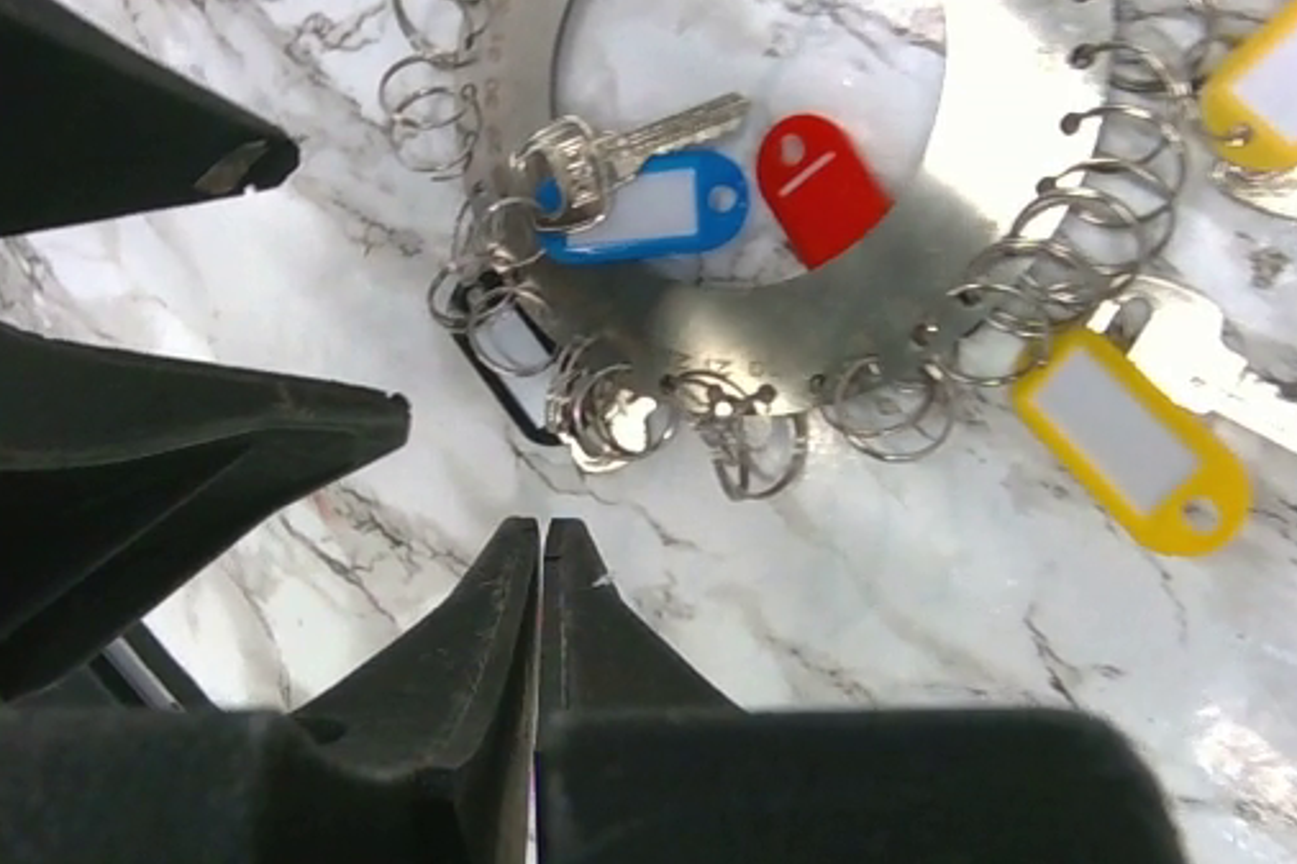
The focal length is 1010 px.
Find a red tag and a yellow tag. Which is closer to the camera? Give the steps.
Red tag: pixel (818, 185), depth ≈ 20.3 cm
Yellow tag: pixel (1159, 473), depth ≈ 17.3 cm
Compare the depths: 17.3 < 20.3
Closer to the camera: yellow tag
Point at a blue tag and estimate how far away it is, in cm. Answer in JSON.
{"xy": [721, 183], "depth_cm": 21.5}
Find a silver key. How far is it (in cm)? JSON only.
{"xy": [1182, 352], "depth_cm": 17.9}
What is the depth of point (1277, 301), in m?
0.172
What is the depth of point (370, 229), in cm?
26.5
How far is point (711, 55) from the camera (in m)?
0.214
